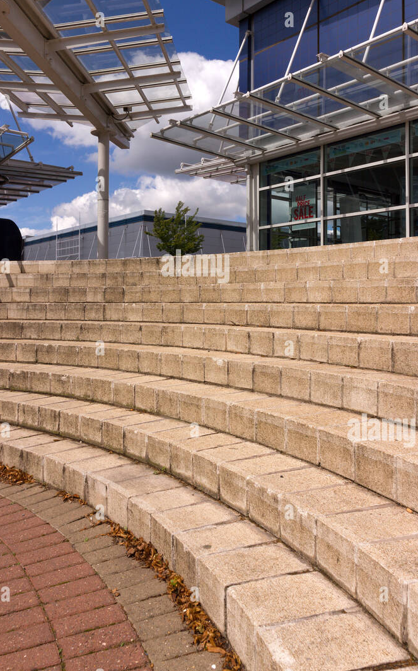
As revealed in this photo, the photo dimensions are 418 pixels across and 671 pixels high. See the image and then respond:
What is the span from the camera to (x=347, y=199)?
13.7 m

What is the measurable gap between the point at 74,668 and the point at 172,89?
556 inches

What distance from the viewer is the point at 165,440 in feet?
13.0

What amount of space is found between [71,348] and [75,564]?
3.62 m

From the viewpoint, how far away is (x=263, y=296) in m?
6.76

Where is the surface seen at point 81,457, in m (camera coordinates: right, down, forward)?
(-1.02, 0.96, 4.44)

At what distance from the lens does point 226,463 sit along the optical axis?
11.0 ft

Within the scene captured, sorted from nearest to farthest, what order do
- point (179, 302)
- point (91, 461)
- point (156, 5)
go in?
point (91, 461) → point (179, 302) → point (156, 5)

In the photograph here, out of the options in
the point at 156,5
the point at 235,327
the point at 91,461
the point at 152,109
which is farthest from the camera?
the point at 152,109

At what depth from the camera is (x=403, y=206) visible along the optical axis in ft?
40.4

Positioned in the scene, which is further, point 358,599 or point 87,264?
point 87,264

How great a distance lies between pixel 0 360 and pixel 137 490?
4.16 metres

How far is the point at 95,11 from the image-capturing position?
10.6 metres

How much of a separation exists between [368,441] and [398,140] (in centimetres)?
1124

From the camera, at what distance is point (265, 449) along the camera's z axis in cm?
366

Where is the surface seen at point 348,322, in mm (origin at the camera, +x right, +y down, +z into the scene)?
(1267, -125, 5021)

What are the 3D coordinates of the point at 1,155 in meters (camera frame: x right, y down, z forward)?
(-6.40, -5.54, 16.47)

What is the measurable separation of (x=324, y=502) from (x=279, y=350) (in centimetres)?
238

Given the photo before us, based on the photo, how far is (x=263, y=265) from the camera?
7821 mm

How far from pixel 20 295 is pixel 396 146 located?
911cm

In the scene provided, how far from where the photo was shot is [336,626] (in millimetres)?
2141

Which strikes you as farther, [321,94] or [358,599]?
[321,94]

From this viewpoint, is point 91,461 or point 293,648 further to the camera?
point 91,461
